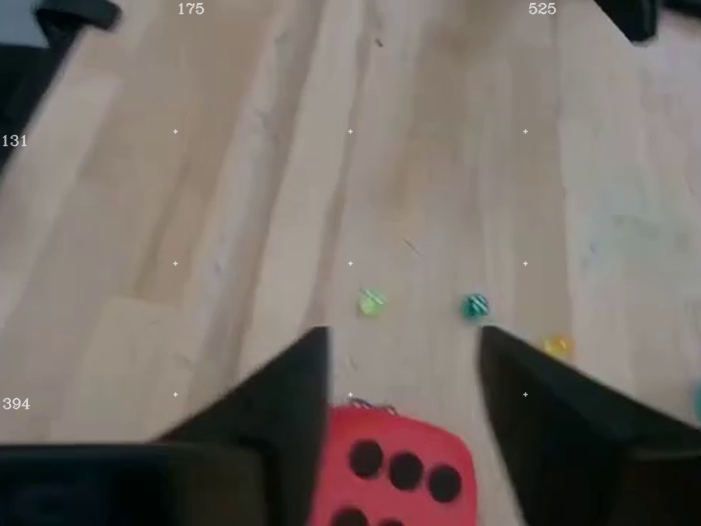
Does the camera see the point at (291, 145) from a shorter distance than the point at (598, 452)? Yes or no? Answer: no
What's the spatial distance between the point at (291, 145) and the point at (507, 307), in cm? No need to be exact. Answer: Looks like 21cm.
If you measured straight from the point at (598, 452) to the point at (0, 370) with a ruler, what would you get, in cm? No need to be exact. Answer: Best guess: 32cm.
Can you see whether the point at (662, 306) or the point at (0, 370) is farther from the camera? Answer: The point at (662, 306) is deeper.
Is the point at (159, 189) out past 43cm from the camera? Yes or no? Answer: no
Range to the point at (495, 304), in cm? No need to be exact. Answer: Roughly 35cm.
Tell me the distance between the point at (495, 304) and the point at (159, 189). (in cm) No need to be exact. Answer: About 26cm.
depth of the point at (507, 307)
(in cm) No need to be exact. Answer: It's 35cm away.
